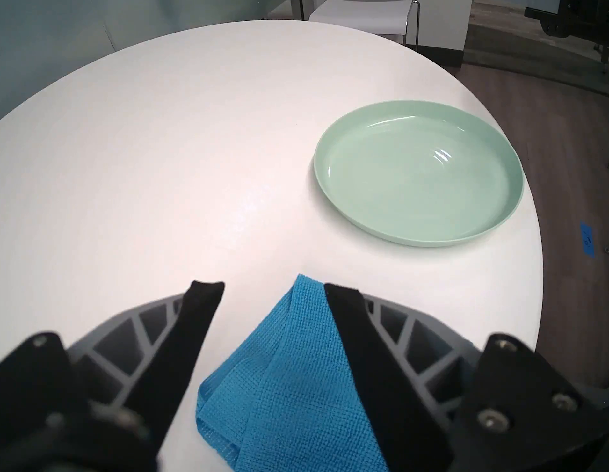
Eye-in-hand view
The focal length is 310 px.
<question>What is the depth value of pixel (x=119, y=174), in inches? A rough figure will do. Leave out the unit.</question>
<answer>13</answer>
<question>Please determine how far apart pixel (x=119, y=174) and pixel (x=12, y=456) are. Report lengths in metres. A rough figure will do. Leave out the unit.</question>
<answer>0.36</answer>
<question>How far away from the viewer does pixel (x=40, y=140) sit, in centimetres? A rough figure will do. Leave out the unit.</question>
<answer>41</answer>
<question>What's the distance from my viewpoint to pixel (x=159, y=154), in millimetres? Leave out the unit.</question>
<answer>350</answer>
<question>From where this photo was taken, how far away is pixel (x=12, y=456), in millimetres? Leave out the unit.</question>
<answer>37</answer>
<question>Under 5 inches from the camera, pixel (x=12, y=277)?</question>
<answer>no</answer>
